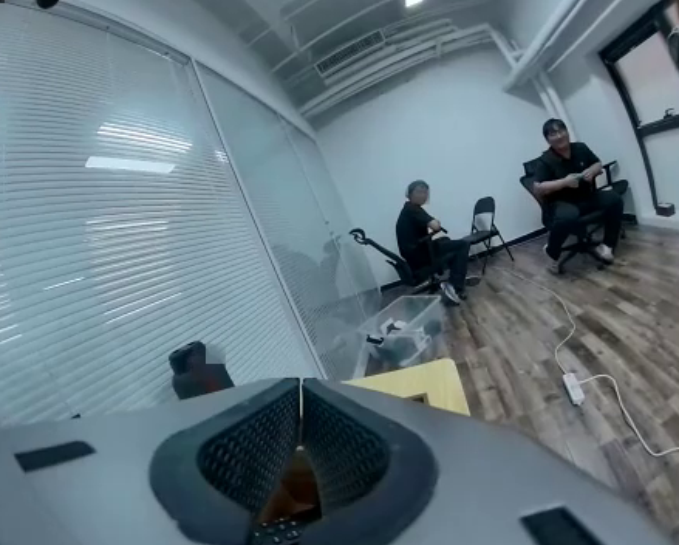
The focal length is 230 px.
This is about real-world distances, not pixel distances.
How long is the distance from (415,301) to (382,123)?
220.7 cm

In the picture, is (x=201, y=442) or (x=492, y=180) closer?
(x=201, y=442)

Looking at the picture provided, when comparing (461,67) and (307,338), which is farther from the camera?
(461,67)

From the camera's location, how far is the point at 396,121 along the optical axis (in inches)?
102.48

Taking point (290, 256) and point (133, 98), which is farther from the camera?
point (290, 256)

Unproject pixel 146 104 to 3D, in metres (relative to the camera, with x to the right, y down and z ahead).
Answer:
(-0.740, -0.668, 0.601)

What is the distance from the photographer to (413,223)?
2206 millimetres

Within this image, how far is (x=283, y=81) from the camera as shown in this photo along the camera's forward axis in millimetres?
2363

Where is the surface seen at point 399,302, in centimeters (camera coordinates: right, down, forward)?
(55.6, 27.7, 213.9)

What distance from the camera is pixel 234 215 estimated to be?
94.3cm

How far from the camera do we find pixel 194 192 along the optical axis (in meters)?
0.760

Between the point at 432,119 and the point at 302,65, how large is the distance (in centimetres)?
172.1

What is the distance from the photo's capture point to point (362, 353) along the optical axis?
1766mm

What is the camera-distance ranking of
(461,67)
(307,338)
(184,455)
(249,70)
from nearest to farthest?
(184,455) < (307,338) < (249,70) < (461,67)

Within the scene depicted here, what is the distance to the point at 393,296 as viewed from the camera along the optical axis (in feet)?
9.246

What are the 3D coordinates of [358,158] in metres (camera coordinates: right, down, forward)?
(0.262, -1.442, 2.803)

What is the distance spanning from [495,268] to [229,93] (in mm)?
2956

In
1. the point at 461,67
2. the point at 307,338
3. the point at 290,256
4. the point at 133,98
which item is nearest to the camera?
the point at 133,98

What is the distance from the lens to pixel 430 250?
87.21 inches

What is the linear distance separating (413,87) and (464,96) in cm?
64.0

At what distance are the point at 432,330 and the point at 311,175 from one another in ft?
5.646

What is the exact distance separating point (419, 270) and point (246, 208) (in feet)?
6.034

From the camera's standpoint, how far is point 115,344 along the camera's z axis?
1.278 feet
